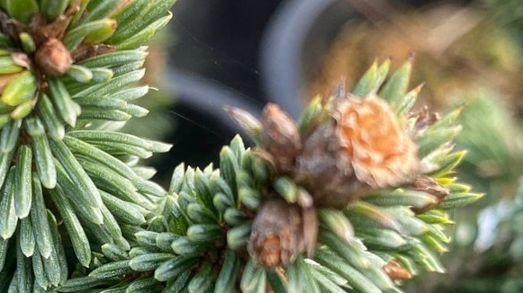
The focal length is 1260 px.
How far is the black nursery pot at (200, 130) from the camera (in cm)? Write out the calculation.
Endpoints: (169, 68), (169, 174)
Actual size ≈ 3.6 cm
Size in pixels = 174 - 68 = 106 px
Depth = focal length × actual size / size in pixels = 1260 × 3.6 / 106 = 42.8 cm
